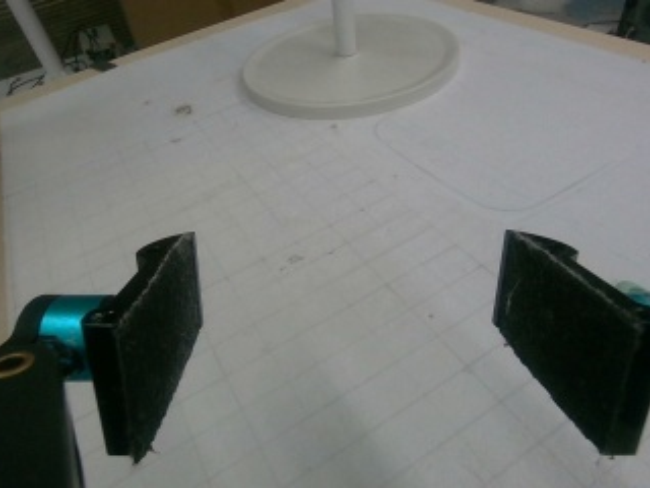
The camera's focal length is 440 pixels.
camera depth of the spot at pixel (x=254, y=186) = 31.3 centimeters
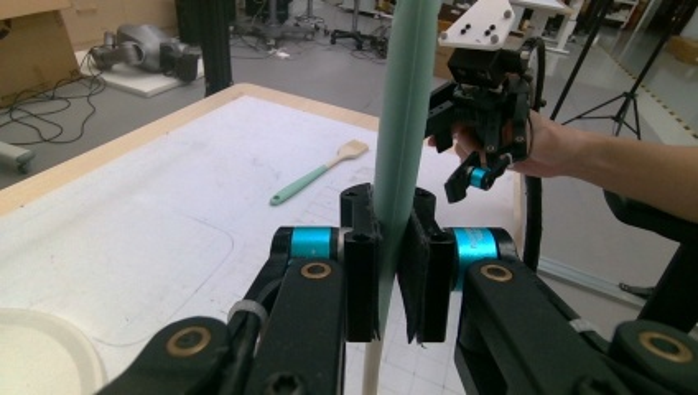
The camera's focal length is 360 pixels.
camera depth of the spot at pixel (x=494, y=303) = 6.2 centimeters
